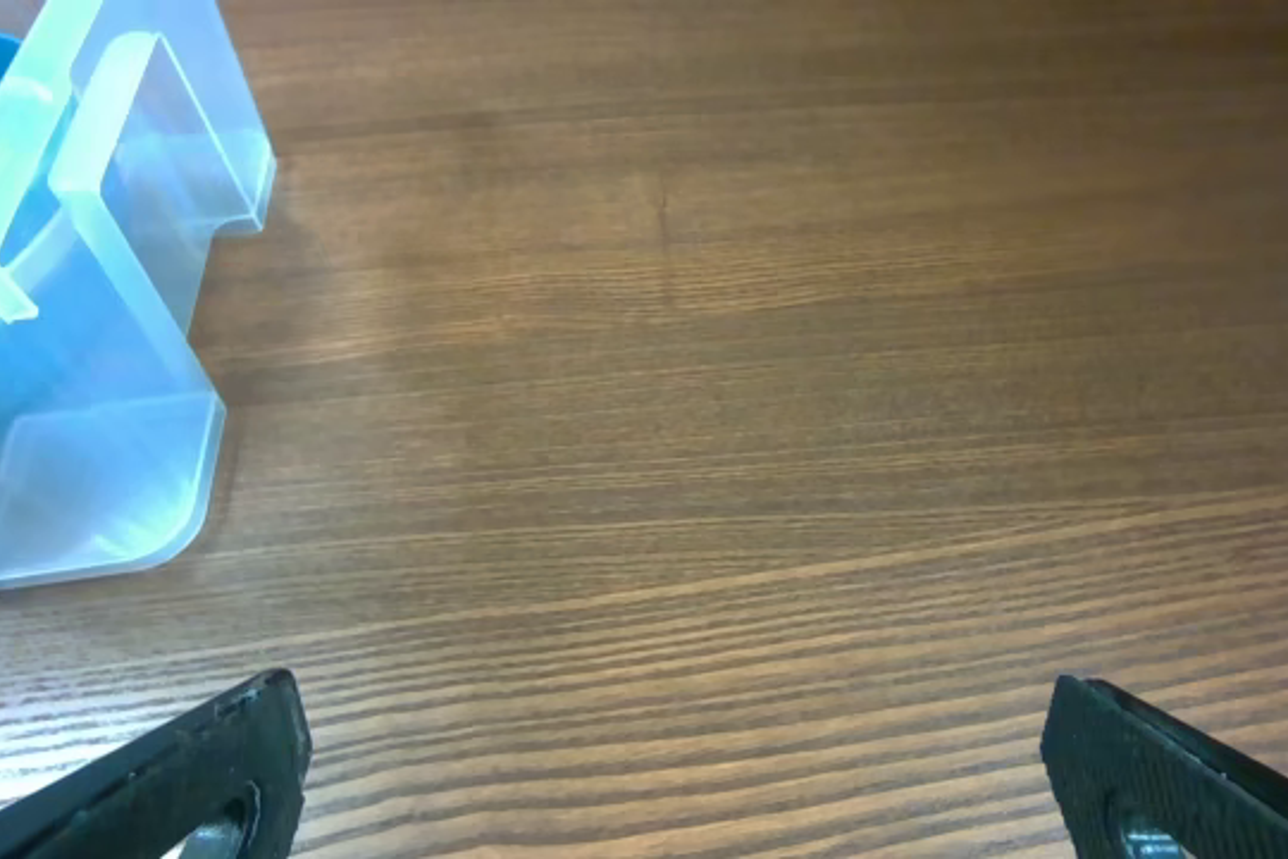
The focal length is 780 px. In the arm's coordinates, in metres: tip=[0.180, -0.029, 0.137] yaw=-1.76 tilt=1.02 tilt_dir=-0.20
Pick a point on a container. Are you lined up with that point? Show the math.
Container: at (106, 151)
Where the gripper would land if lowered straight down: (677, 845)
Error right in the picture ≈ -0.179 m
Error up in the picture ≈ 0.173 m
Picture right, in the arm's axes = (cos(yaw), sin(yaw)) = (cos(-1.76), sin(-1.76)) = (-0.188, -0.982)
Picture up, in the arm's axes = (-sin(yaw), cos(yaw)) = (0.982, -0.188)
Move = error right · picture right + error up · picture up = -0.179 · (-0.188, -0.982) + 0.173 · (0.982, -0.188) = (0.204, 0.143) m
New position = tip + move = (0.180, -0.029) + (0.204, 0.143) = (0.384, 0.114) m
Length of the move = √(0.204² + 0.143²) = 0.249 m
Lined up (within 0.02 m)? 0.249 ≥ 0.02, so no
